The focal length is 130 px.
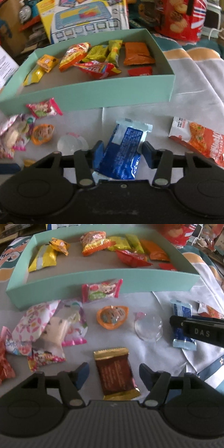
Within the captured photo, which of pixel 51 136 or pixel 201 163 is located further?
pixel 51 136

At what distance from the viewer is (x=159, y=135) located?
0.17 meters

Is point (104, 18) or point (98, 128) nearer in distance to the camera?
point (98, 128)

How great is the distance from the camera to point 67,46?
0.35 m

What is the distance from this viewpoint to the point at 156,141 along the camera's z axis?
0.17 meters

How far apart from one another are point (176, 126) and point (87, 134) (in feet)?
0.44

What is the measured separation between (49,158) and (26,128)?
0.18 metres

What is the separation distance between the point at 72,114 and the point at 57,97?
42 millimetres

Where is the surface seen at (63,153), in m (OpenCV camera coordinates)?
(-0.073, 0.061, 0.176)

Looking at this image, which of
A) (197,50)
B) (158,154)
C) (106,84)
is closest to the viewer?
(158,154)

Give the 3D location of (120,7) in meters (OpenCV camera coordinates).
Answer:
(0.017, -0.331, 0.303)

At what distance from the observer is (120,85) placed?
0.18 m

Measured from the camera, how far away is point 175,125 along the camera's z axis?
166 mm

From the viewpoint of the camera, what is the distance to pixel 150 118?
0.634 ft

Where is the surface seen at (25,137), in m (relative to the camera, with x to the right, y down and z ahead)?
(-0.168, 0.048, 0.202)

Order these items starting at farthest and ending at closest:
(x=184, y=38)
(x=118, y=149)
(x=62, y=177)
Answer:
(x=184, y=38), (x=118, y=149), (x=62, y=177)

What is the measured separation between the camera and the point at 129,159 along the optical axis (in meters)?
0.15

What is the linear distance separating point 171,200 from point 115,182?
28mm

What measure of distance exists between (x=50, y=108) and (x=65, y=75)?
0.13 meters

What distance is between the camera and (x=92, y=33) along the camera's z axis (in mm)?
394

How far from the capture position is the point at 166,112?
0.19 metres

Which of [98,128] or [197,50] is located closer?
[98,128]

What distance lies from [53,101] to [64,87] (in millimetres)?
36
